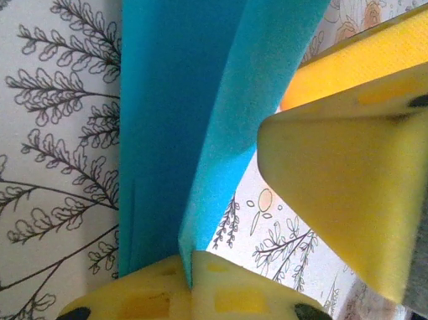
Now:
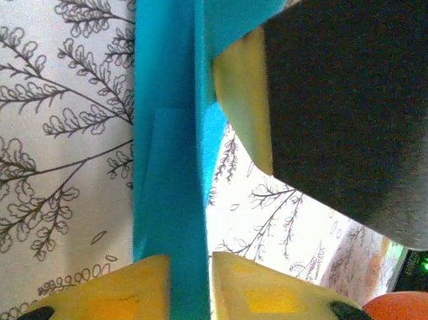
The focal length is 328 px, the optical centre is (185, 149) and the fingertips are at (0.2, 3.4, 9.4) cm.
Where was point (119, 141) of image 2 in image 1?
[101, 231]
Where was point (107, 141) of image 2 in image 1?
[87, 234]
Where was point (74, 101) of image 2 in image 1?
[44, 198]
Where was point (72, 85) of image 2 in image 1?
[41, 180]
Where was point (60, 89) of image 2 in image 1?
[27, 188]
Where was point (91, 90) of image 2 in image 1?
[65, 182]
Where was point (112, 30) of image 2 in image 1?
[86, 109]
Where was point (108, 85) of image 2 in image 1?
[85, 171]
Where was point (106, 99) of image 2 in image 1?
[82, 187]
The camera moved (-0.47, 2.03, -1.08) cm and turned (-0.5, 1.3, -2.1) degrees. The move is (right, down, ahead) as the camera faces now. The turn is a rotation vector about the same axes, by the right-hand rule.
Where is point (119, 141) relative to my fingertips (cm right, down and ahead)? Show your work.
Same point in image 1: (101, 231)
Lens distortion: small
Without the rotation = (101, 231) rotated by (0.5, -1.3, 2.1) degrees = (90, 225)
Parallax in y = 225 − 141 = 84 px
Pixels from centre = 225 − 149 = 76 px
Depth = (focal length × move down − pixels from centre × move ahead) / parallax = (328 × 2.03 − 76 × (-1.08)) / 84 = (665.84 − (-82.08)) / 84 = 747.92 / 84 = 8.9 cm
Right of the camera = (x − centre x) × depth / focal length = (119 − 185) × 8.9 / 328 = -1.8 cm
Down from the camera = (y − centre y) × depth / focal length = (141 − 149) × 8.9 / 328 = -0.2 cm
From the fingertips = (right, down, depth) − fingertips = (-1.8, -0.2, 8.9) − (0.2, 3.4, 9.4) = (-2.0, -3.6, -0.5) cm
If I closed now, would that point be between the fingertips? no
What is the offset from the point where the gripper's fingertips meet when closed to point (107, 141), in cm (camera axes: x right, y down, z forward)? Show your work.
Same point in image 1: (87, 234)
Lens distortion: small
Without the rotation = (87, 234) rotated by (0.5, -1.3, 2.1) degrees = (76, 228)
Parallax in y = 228 − 141 = 87 px
Pixels from centre = 228 − 149 = 79 px
Depth = (focal length × move down − pixels from centre × move ahead) / parallax = (328 × 2.03 − 79 × (-1.08)) / 87 = (665.84 − (-85.32)) / 87 = 751.16 / 87 = 8.6 cm
Right of the camera = (x − centre x) × depth / focal length = (107 − 185) × 8.6 / 328 = -2.0 cm
Down from the camera = (y − centre y) × depth / focal length = (141 − 149) × 8.6 / 328 = -0.2 cm
From the fingertips = (right, down, depth) − fingertips = (-2.0, -0.2, 8.6) − (0.2, 3.4, 9.4) = (-2.2, -3.6, -0.8) cm
If I closed now, would that point be between the fingertips? no
